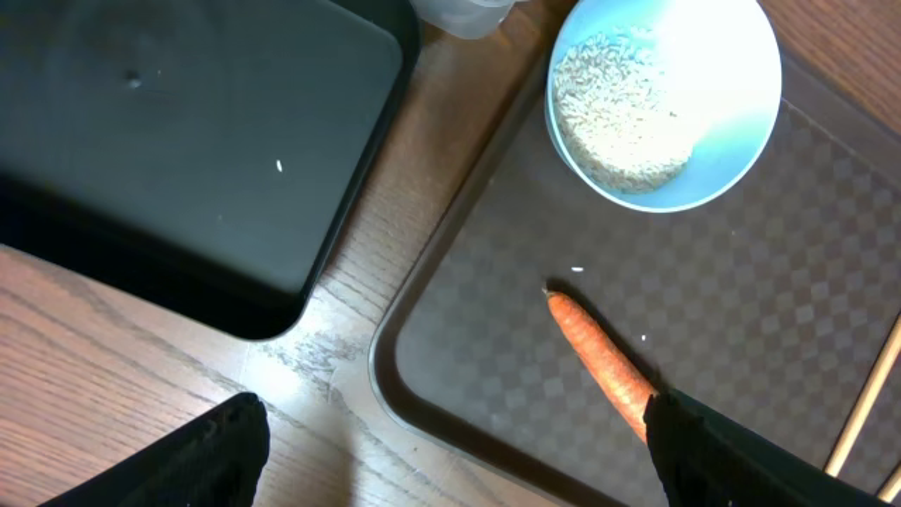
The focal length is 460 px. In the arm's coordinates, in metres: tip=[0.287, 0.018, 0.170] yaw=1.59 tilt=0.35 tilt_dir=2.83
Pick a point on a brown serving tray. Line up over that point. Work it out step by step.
Brown serving tray: at (465, 282)
Going straight down, the gripper lands at: (418, 273)
Offset right in the image: about 0.028 m
Offset up in the image: about -0.006 m
Image right, in the arm's axes = (cos(yaw), sin(yaw)) = (cos(1.59), sin(1.59)) = (-0.019, 1.000)
Image up, in the arm's axes = (-sin(yaw), cos(yaw)) = (-1.000, -0.019)
Move = offset right * image right + offset up * image up = 0.028 * (-0.019, 1.000) + (-0.006) * (-1.000, -0.019) = (0.005, 0.028) m
New position = tip + move = (0.287, 0.018) + (0.005, 0.028) = (0.292, 0.046) m
Length of the move = sqrt(0.005^2 + 0.028^2) = 0.028 m
Lined up before the move (within 0.02 m)? 0.028 >= 0.02, so no
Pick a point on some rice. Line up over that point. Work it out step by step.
Rice: at (618, 120)
Going straight down, the gripper lands at: (418, 273)
Offset right in the image: about 0.110 m
Offset up in the image: about 0.088 m
Image right, in the arm's axes = (cos(yaw), sin(yaw)) = (cos(1.59), sin(1.59)) = (-0.019, 1.000)
Image up, in the arm's axes = (-sin(yaw), cos(yaw)) = (-1.000, -0.019)
Move = offset right * image right + offset up * image up = 0.110 * (-0.019, 1.000) + 0.088 * (-1.000, -0.019) = (-0.090, 0.108) m
New position = tip + move = (0.287, 0.018) + (-0.090, 0.108) = (0.197, 0.126) m
Length of the move = sqrt((-0.090)^2 + 0.108^2) = 0.141 m
Lined up before the move (within 0.02 m)? 0.141 >= 0.02, so no
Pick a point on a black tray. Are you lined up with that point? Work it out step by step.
Black tray: at (168, 141)
Going straight down, the gripper lands at: (418, 273)
Offset right in the image: about -0.137 m
Offset up in the image: about 0.074 m
Image right, in the arm's axes = (cos(yaw), sin(yaw)) = (cos(1.59), sin(1.59)) = (-0.019, 1.000)
Image up, in the arm's axes = (-sin(yaw), cos(yaw)) = (-1.000, -0.019)
Move = offset right * image right + offset up * image up = -0.137 * (-0.019, 1.000) + 0.074 * (-1.000, -0.019) = (-0.071, -0.138) m
New position = tip + move = (0.287, 0.018) + (-0.071, -0.138) = (0.216, -0.120) m
Length of the move = sqrt((-0.071)^2 + (-0.138)^2) = 0.155 m
Lined up (within 0.02 m)? 0.155 >= 0.02, so no
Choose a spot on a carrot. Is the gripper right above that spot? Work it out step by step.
Carrot: at (599, 358)
Going straight down, the gripper lands at: (418, 273)
Offset right in the image: about 0.105 m
Offset up in the image: about -0.048 m
Image right, in the arm's axes = (cos(yaw), sin(yaw)) = (cos(1.59), sin(1.59)) = (-0.019, 1.000)
Image up, in the arm's axes = (-sin(yaw), cos(yaw)) = (-1.000, -0.019)
Move = offset right * image right + offset up * image up = 0.105 * (-0.019, 1.000) + (-0.048) * (-1.000, -0.019) = (0.046, 0.106) m
New position = tip + move = (0.287, 0.018) + (0.046, 0.106) = (0.333, 0.124) m
Length of the move = sqrt(0.046^2 + 0.106^2) = 0.116 m
Lined up (within 0.02 m)? 0.116 >= 0.02, so no
